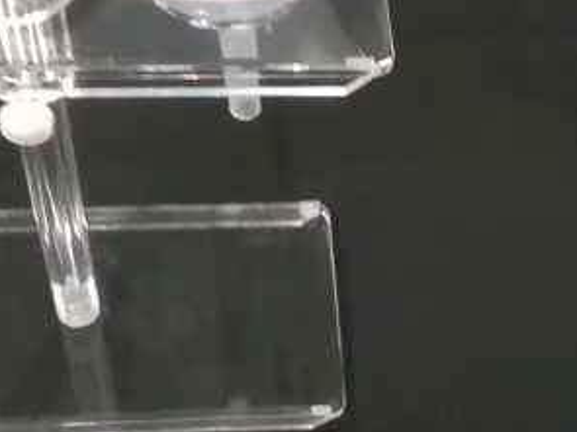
Q1. Which is closer to the camera if you compare the spot at pixel (462,219) and the spot at pixel (38,167)?
A1. The spot at pixel (38,167)

Q2. Please report the distance between the lens and the spot at pixel (10,431).
A2. Around 436 mm

Q3. distance from camera to the spot at pixel (358,12)?
A3. Around 308 mm

Q4. What's the depth of the spot at pixel (329,380) in this frame?
A4. Around 453 mm

